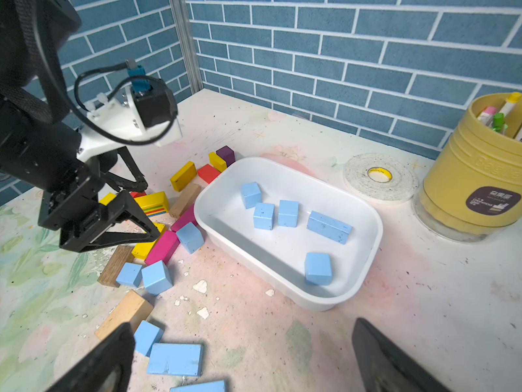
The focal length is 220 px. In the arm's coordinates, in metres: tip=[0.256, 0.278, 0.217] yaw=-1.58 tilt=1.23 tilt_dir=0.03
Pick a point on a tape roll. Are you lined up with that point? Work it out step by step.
Tape roll: at (381, 180)
Spot straight below the gripper: (257, 390)
Error right in the picture ≈ 0.248 m
Error up in the picture ≈ 0.291 m
Picture right, in the arm's axes = (cos(yaw), sin(yaw)) = (cos(-1.58), sin(-1.58)) = (-0.009, -1.000)
Picture up, in the arm's axes = (-sin(yaw), cos(yaw)) = (1.000, -0.009)
Move = error right · picture right + error up · picture up = 0.248 · (-0.009, -1.000) + 0.291 · (1.000, -0.009) = (0.289, -0.251) m
New position = tip + move = (0.256, 0.278) + (0.289, -0.251) = (0.545, 0.027) m
Distance to move = √(0.289² + (-0.251)²) = 0.383 m
Lined up (within 0.02 m)? 0.383 ≥ 0.02, so no
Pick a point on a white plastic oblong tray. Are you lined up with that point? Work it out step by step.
White plastic oblong tray: at (272, 252)
Spot straight below the gripper: (257, 390)
Error right in the picture ≈ 0.032 m
Error up in the picture ≈ 0.161 m
Picture right, in the arm's axes = (cos(yaw), sin(yaw)) = (cos(-1.58), sin(-1.58)) = (-0.009, -1.000)
Picture up, in the arm's axes = (-sin(yaw), cos(yaw)) = (1.000, -0.009)
Move = error right · picture right + error up · picture up = 0.032 · (-0.009, -1.000) + 0.161 · (1.000, -0.009) = (0.161, -0.033) m
New position = tip + move = (0.256, 0.278) + (0.161, -0.033) = (0.417, 0.245) m
Distance to move = √(0.161² + (-0.033)²) = 0.164 m
Lined up (within 0.02 m)? 0.164 ≥ 0.02, so no
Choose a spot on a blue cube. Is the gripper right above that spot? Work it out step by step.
Blue cube: at (318, 267)
Spot straight below the gripper: (257, 390)
Error right in the picture ≈ 0.088 m
Error up in the picture ≈ 0.118 m
Picture right, in the arm's axes = (cos(yaw), sin(yaw)) = (cos(-1.58), sin(-1.58)) = (-0.009, -1.000)
Picture up, in the arm's axes = (-sin(yaw), cos(yaw)) = (1.000, -0.009)
Move = error right · picture right + error up · picture up = 0.088 · (-0.009, -1.000) + 0.118 · (1.000, -0.009) = (0.117, -0.089) m
New position = tip + move = (0.256, 0.278) + (0.117, -0.089) = (0.373, 0.189) m
Distance to move = √(0.117² + (-0.089)²) = 0.147 m
Lined up (within 0.02 m)? 0.147 ≥ 0.02, so no
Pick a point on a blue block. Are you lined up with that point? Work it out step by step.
Blue block: at (174, 360)
Spot straight below the gripper: (257, 390)
Error right in the picture ≈ -0.096 m
Error up in the picture ≈ 0.025 m
Picture right, in the arm's axes = (cos(yaw), sin(yaw)) = (cos(-1.58), sin(-1.58)) = (-0.009, -1.000)
Picture up, in the arm's axes = (-sin(yaw), cos(yaw)) = (1.000, -0.009)
Move = error right · picture right + error up · picture up = -0.096 · (-0.009, -1.000) + 0.025 · (1.000, -0.009) = (0.026, 0.096) m
New position = tip + move = (0.256, 0.278) + (0.026, 0.096) = (0.282, 0.374) m
Distance to move = √(0.026² + 0.096²) = 0.099 m
Lined up (within 0.02 m)? 0.099 ≥ 0.02, so no
